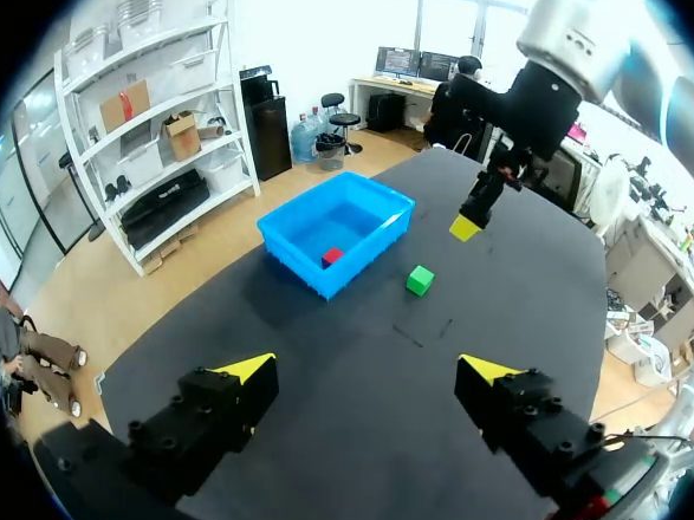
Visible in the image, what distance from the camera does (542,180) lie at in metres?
1.15

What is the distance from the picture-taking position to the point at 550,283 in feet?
1.25

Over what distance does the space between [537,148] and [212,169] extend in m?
1.82

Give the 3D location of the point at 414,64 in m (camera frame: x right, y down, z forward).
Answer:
(0.713, -2.258, 2.124)

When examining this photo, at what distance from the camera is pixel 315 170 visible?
6.869ft

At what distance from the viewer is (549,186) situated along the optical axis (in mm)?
1096

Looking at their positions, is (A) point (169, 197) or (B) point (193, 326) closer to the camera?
(B) point (193, 326)

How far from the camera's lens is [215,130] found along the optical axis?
1.33 meters

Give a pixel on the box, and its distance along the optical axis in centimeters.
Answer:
[291,259], 36.9 centimeters

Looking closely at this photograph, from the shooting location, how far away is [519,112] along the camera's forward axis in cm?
13.9

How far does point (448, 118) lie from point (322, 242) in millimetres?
1733

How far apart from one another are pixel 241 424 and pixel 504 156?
23.3cm

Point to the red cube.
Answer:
(331, 257)

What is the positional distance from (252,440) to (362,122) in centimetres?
310.7

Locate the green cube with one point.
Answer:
[420, 281]

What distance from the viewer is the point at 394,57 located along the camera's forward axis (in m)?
2.16

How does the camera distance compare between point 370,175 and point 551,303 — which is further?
point 370,175

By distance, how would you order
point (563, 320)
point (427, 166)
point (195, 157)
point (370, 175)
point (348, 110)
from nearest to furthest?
point (563, 320) → point (427, 166) → point (195, 157) → point (370, 175) → point (348, 110)

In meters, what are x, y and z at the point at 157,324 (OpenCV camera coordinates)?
(-0.334, 0.108, 0.332)

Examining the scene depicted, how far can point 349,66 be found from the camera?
2.07m
